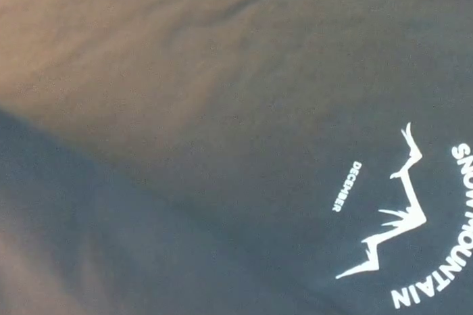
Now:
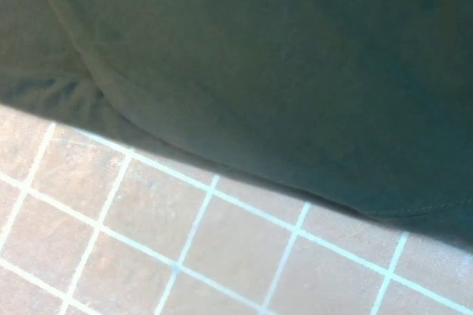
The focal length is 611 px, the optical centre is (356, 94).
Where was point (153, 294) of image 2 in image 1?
out of view
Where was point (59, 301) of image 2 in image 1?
out of view
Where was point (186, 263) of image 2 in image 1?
out of view
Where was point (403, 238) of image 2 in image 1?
out of view
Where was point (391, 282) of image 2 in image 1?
out of view
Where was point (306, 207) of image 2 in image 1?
out of view
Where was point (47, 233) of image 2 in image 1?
out of view
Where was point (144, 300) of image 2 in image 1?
out of view
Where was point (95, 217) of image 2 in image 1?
out of view
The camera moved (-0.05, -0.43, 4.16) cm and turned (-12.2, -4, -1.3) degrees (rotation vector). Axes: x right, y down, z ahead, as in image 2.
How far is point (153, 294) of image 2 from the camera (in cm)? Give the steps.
In image 1: out of view, so can't triangulate
Depth by eye ≈ 30.7 cm
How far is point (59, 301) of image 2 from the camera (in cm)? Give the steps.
In image 1: out of view, so can't triangulate
Depth by eye ≈ 31.7 cm
